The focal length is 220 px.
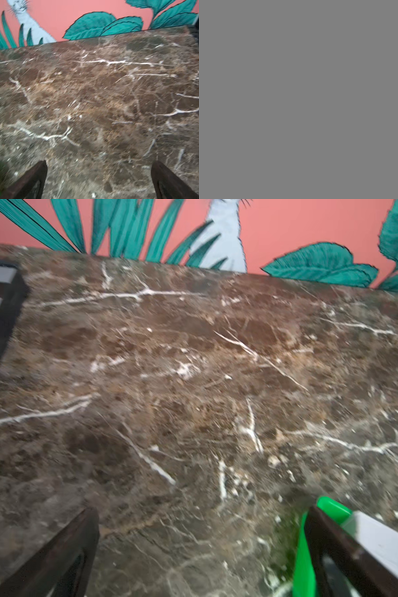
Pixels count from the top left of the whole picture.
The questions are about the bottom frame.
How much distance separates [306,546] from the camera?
0.707 ft

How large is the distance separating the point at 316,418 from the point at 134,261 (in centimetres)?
39.5

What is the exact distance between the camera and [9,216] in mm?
355

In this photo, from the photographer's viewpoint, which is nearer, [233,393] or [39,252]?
[233,393]

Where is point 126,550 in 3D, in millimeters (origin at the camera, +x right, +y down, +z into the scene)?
(-63, 124, 198)

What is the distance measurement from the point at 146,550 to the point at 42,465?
0.123 m

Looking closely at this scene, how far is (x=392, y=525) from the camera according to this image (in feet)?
0.858

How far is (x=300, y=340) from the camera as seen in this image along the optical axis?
0.393 metres

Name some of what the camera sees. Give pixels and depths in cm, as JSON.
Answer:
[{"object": "marble tabletop", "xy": [198, 391], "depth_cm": 29.4}]

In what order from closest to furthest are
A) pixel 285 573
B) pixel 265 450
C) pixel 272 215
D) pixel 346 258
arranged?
pixel 285 573 → pixel 265 450 → pixel 272 215 → pixel 346 258

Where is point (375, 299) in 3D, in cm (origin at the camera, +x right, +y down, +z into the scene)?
(42.9, -22.4, 53.3)

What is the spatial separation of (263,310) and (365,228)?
321 millimetres

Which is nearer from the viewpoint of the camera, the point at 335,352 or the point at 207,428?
the point at 207,428

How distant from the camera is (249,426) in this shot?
285mm

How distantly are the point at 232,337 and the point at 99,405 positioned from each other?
0.222m

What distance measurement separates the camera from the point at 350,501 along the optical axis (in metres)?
0.265

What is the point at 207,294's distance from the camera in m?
0.400

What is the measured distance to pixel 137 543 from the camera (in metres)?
0.202
